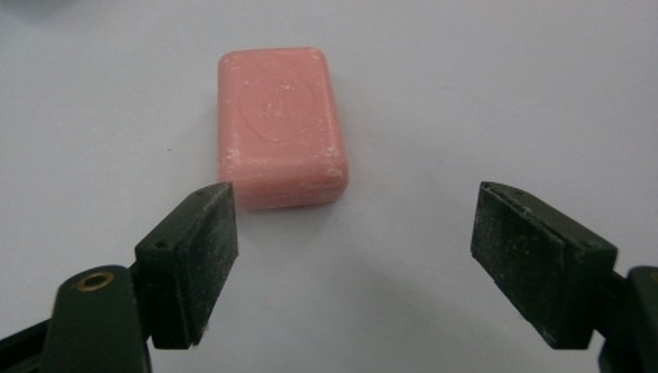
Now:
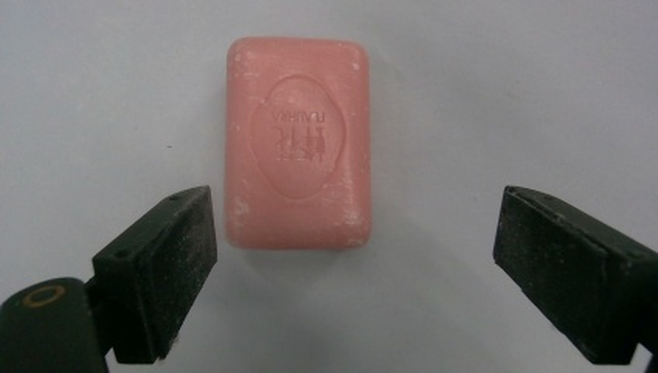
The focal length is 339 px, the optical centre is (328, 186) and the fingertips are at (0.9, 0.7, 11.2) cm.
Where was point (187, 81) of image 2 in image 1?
[185, 105]
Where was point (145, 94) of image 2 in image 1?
[149, 116]
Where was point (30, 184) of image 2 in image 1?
[38, 191]
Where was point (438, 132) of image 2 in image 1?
[395, 117]
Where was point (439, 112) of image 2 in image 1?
[393, 104]
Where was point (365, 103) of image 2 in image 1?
[327, 79]
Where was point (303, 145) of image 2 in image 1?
[281, 106]
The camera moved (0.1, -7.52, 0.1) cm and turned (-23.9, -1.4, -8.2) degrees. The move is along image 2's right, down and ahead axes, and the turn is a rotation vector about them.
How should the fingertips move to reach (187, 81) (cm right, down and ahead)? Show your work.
Match in image 1: (185, 105)
Lens distortion: small
Corrected for the turn = (185, 105) rotated by (23.9, 1.4, 8.2) degrees = (190, -96)
Disparity in y = -96 − 81 = -177 px
Pixels from centre = -96 − 186 = -282 px
Depth = (focal length × move down − pixels from centre × move ahead) / disparity = (339 × (-7.52) − (-282) × 0.1) / (-177) = (-2549.28 − (-28.2)) / (-177) = -2521.08 / (-177) = 14.2 cm
Right of the camera = (x − centre x) × depth / focal length = (187 − 328) × 14.2 / 339 = -5.9 cm
Down from the camera = (y − centre y) × depth / focal length = (81 − 186) × 14.2 / 339 = -4.4 cm
From the fingertips = (right, down, depth) − fingertips = (-5.9, -4.4, 14.2) − (0.9, 0.7, 11.2) = (-6.8, -5.1, 3.0) cm
Is that point where the fingertips would close? no
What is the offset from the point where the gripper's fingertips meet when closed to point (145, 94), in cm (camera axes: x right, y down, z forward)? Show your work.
Match in image 1: (149, 116)
Lens distortion: small
Corrected for the turn = (149, 116) rotated by (23.9, 1.4, 8.2) degrees = (147, -86)
Disparity in y = -86 − 94 = -180 px
Pixels from centre = -86 − 186 = -272 px
Depth = (focal length × move down − pixels from centre × move ahead) / disparity = (339 × (-7.52) − (-272) × 0.1) / (-180) = (-2549.28 − (-27.2)) / (-180) = -2522.08 / (-180) = 14.0 cm
Right of the camera = (x − centre x) × depth / focal length = (145 − 328) × 14.0 / 339 = -7.6 cm
Down from the camera = (y − centre y) × depth / focal length = (94 − 186) × 14.0 / 339 = -3.8 cm
From the fingertips = (right, down, depth) − fingertips = (-7.6, -3.8, 14.0) − (0.9, 0.7, 11.2) = (-8.5, -4.5, 2.8) cm
Is that point where the fingertips would close? no
